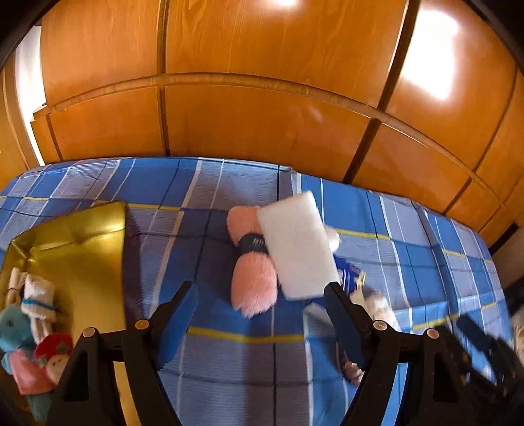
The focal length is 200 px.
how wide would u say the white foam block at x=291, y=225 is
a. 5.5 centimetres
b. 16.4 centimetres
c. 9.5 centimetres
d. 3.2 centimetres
a

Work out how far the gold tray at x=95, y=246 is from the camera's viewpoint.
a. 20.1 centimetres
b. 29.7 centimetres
a

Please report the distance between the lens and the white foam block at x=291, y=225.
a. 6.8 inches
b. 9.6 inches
a

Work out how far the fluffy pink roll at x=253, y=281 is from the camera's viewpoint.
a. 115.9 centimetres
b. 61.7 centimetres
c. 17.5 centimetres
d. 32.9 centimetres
c

